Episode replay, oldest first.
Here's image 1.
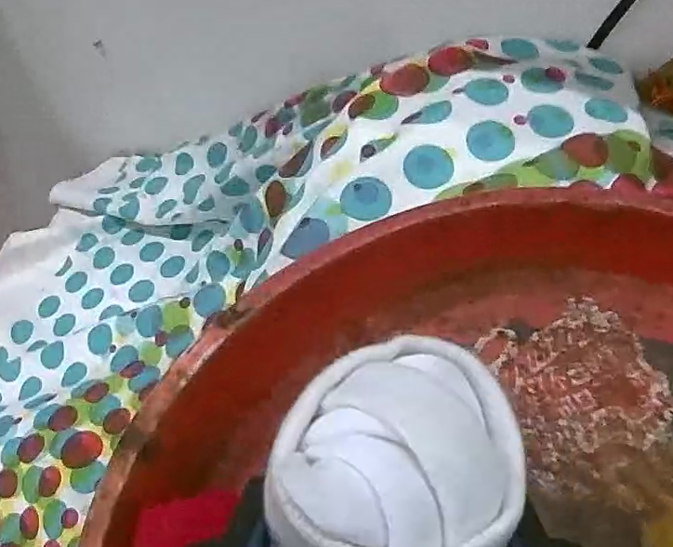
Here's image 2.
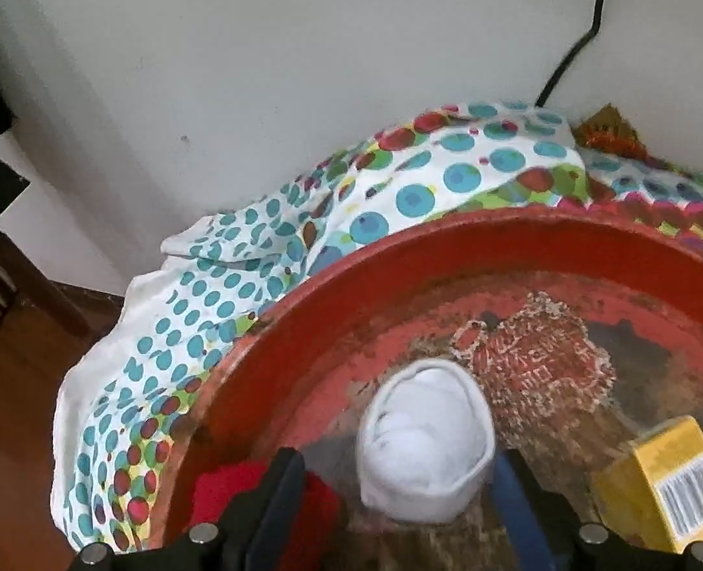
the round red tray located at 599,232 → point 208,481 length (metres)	0.214
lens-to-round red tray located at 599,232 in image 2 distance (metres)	0.176
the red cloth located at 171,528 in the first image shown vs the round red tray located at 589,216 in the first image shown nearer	red cloth
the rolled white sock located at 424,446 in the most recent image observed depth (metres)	0.125
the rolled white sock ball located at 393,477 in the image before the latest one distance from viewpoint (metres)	0.086
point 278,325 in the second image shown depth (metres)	0.176
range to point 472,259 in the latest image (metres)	0.202
